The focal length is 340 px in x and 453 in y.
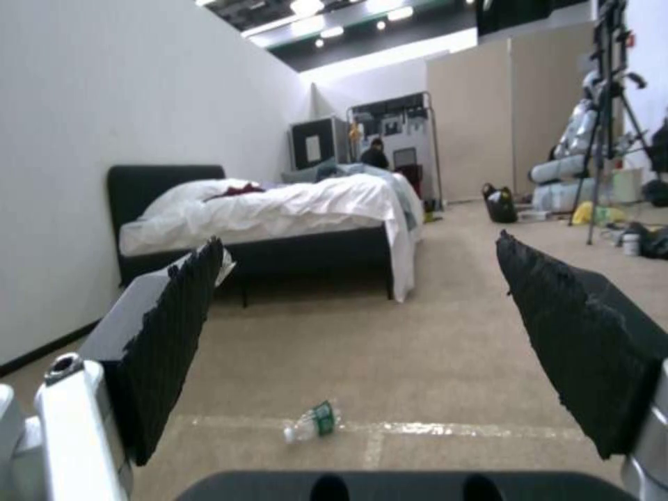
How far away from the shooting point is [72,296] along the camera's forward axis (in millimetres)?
2125

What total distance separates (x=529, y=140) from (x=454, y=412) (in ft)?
17.656

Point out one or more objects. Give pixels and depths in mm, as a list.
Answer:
- bottle (309,421): 986 mm
- bed (278,209): 2086 mm

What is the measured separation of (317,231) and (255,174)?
2848mm

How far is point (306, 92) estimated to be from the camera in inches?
281.18

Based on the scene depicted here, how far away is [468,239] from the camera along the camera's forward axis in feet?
9.999

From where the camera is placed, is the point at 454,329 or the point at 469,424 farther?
the point at 454,329

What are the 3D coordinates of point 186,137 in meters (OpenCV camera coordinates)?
(-1.463, -0.814, 3.352)

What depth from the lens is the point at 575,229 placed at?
272.7cm

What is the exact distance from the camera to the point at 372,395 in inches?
44.61

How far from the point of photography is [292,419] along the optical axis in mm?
1083

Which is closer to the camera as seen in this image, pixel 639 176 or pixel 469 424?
pixel 469 424

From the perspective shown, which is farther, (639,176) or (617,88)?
(639,176)

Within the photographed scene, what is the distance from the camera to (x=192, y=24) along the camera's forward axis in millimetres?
3560

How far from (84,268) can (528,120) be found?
5.854m

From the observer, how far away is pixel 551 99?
5223mm

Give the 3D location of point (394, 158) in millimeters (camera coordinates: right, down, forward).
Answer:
(1012, -1130, 5803)

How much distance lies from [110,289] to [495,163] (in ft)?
17.600
